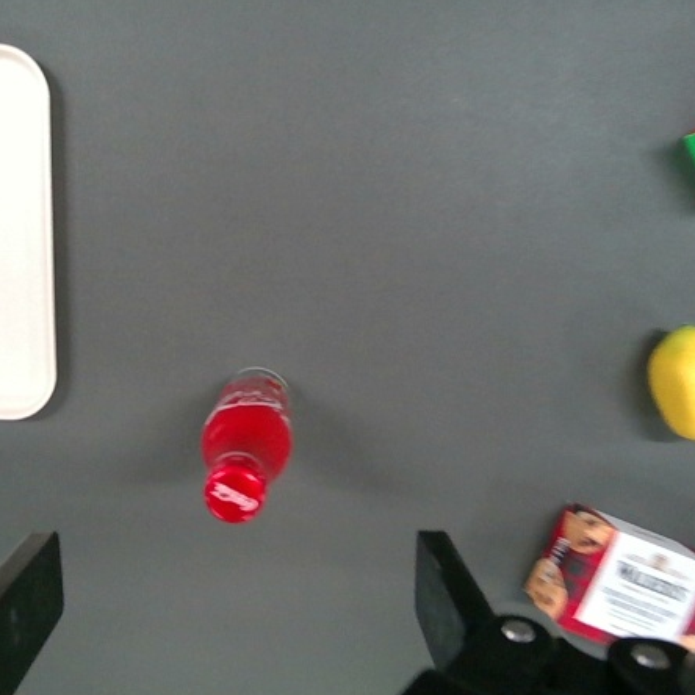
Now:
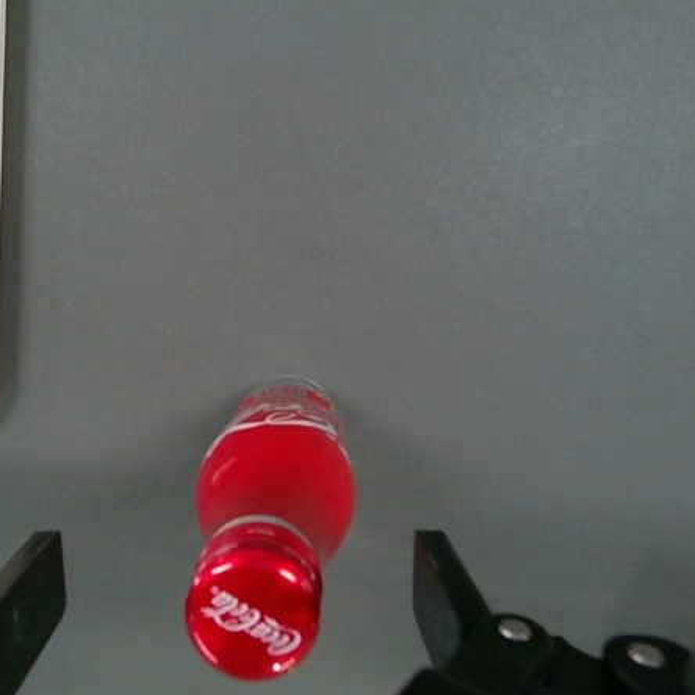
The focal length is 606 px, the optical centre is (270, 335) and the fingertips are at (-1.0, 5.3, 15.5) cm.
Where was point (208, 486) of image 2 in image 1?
[208, 440]
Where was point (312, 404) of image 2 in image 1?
[268, 389]
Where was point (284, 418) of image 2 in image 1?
[249, 401]
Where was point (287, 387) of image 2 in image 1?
[253, 377]
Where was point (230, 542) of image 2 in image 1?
[224, 463]
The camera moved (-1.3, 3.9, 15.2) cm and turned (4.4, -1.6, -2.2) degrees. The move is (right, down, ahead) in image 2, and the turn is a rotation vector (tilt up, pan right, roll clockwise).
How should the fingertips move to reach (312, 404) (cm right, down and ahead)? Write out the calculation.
In image 1: (268, 389)
Lens distortion: small
Corrected for the turn = (268, 389) rotated by (-4.4, 1.6, 2.2) degrees = (282, 437)
Parallax in y = 437 − 404 = 33 px
Pixels from centre = 437 − 335 = 102 px
Depth = (focal length × move down − pixels from centre × move ahead) ÷ parallax = (606 × 3.9 − 102 × 15.2) ÷ 33 = (2363.4 − 1550.4) ÷ 33 = 813 ÷ 33 = 24.6 cm
Right of the camera = (x − centre x) × depth ÷ focal length = (312 − 270) × 24.6 ÷ 606 = 1.7 cm
Down from the camera = (y − centre y) × depth ÷ focal length = (404 − 335) × 24.6 ÷ 606 = 2.8 cm
From the fingertips = (right, down, depth) − fingertips = (1.7, 2.8, 24.6) − (-1.0, 5.3, 15.5) = (2.7, -2.5, 9.1) cm
Is that point where the fingertips would close? no
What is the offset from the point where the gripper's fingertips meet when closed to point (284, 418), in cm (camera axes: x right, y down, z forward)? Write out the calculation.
In image 1: (249, 401)
Lens distortion: small
Corrected for the turn = (249, 401) rotated by (-4.4, 1.6, 2.2) degrees = (262, 448)
Parallax in y = 448 − 418 = 30 px
Pixels from centre = 448 − 335 = 113 px
Depth = (focal length × move down − pixels from centre × move ahead) ÷ parallax = (606 × 3.9 − 113 × 15.2) ÷ 30 = (2363.4 − 1717.6) ÷ 30 = 645.8 ÷ 30 = 21.5 cm
Right of the camera = (x − centre x) × depth ÷ focal length = (284 − 270) × 21.5 ÷ 606 = 0.5 cm
Down from the camera = (y − centre y) × depth ÷ focal length = (418 − 335) × 21.5 ÷ 606 = 2.9 cm
From the fingertips = (right, down, depth) − fingertips = (0.5, 2.9, 21.5) − (-1.0, 5.3, 15.5) = (1.5, -2.4, 6.0) cm
Is that point where the fingertips would close? no
